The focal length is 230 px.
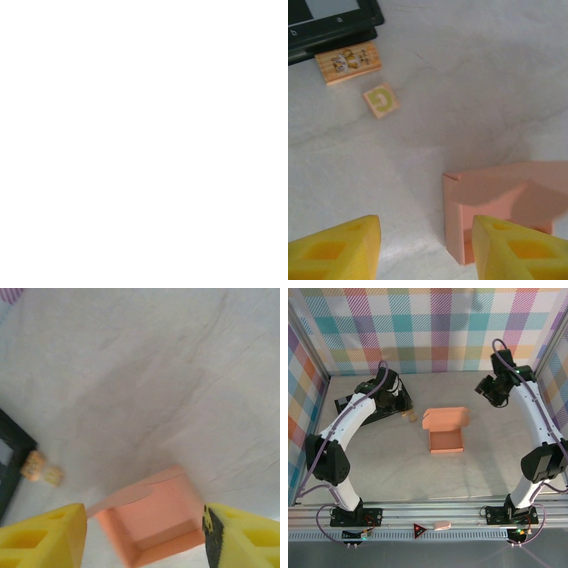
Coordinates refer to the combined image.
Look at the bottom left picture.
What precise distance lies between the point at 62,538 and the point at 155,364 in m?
0.295

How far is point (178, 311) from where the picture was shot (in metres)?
0.308

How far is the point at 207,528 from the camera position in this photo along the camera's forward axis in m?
0.086

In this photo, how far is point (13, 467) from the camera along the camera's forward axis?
1.406ft

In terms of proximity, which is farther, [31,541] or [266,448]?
[266,448]

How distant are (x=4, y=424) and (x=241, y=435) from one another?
424mm

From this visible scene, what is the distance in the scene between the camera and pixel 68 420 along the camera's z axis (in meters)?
0.410

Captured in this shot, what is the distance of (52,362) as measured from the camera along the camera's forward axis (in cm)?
40.5

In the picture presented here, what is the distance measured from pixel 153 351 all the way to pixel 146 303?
6.7 centimetres

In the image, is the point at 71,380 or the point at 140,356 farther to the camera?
the point at 71,380

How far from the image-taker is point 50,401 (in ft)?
1.376

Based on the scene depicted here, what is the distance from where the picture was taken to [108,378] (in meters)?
0.365

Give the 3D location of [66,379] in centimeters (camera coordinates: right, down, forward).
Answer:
(-12.8, -8.5, 39.8)

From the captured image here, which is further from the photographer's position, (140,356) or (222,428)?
(140,356)

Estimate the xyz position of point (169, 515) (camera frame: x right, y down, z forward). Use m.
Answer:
(0.046, 0.136, 0.354)

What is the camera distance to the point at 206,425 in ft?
1.035

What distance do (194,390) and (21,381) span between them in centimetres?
33.1

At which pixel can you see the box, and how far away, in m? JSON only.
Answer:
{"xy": [157, 518], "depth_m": 0.364}

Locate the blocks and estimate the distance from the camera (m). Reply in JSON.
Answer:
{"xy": [34, 466], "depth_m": 0.439}
